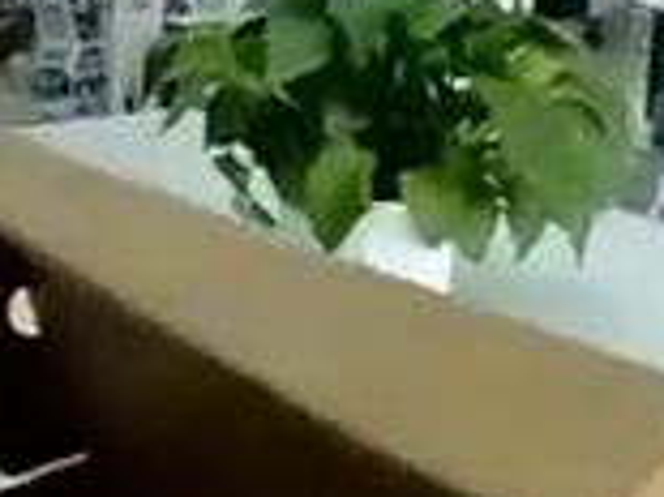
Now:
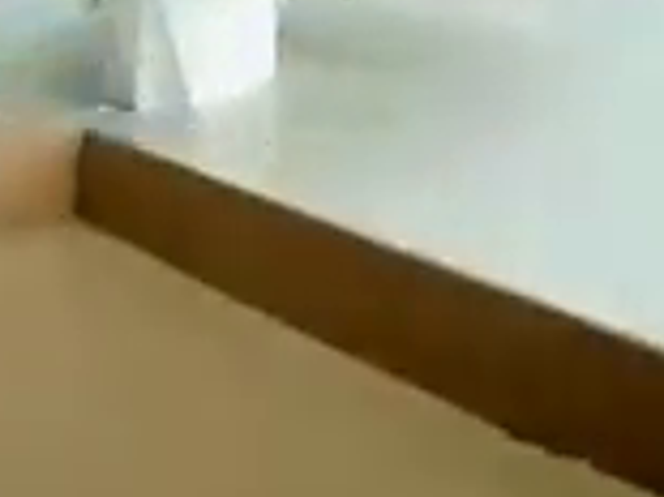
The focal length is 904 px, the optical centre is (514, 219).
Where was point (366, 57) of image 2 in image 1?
[520, 309]
